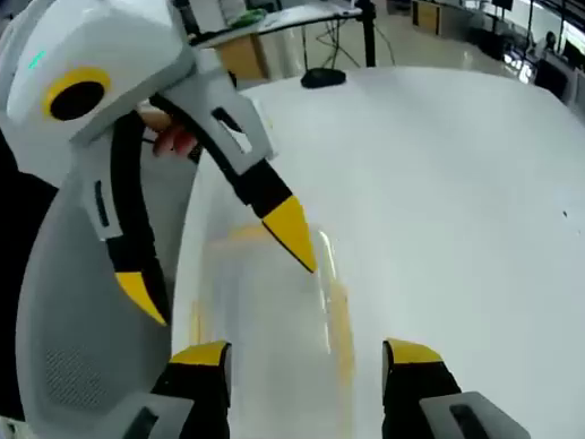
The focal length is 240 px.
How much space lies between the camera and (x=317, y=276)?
241 mm

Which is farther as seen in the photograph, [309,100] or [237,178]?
[309,100]

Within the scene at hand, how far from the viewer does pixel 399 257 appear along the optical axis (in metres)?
0.233

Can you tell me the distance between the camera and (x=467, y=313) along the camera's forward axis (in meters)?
0.181

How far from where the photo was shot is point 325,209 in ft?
0.937

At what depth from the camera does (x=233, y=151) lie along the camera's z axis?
0.112m

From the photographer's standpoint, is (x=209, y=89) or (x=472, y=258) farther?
(x=472, y=258)

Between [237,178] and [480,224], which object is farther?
[480,224]

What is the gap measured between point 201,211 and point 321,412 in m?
0.294

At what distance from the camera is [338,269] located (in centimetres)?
24.1

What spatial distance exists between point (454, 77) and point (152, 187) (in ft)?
2.389

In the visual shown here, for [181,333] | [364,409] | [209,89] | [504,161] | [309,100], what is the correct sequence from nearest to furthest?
[209,89] → [364,409] → [181,333] → [504,161] → [309,100]

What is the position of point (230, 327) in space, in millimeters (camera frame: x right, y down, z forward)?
(-67, 113, 229)

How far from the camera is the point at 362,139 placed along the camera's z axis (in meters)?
0.344

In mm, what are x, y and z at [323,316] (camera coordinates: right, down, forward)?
(29, 94, 218)

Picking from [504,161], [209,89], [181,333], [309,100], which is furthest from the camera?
[309,100]

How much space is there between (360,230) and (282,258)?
0.093 m

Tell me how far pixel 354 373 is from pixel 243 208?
237mm

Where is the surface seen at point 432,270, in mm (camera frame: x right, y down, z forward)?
(146, 53, 216)

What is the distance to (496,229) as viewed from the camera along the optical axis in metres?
0.219

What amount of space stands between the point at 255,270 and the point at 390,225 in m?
0.161

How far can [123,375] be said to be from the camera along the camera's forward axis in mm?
172

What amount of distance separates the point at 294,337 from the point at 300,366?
1.14 inches
